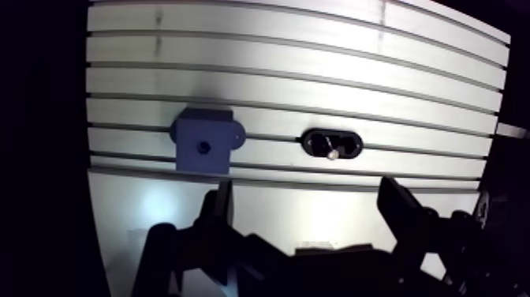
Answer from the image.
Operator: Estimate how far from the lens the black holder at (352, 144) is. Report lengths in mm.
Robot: 458
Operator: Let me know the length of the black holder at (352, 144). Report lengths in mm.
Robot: 111
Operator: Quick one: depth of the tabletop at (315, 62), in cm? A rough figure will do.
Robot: 44
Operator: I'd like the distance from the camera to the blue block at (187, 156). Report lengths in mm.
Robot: 406
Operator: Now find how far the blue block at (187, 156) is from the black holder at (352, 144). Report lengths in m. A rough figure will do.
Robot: 0.25
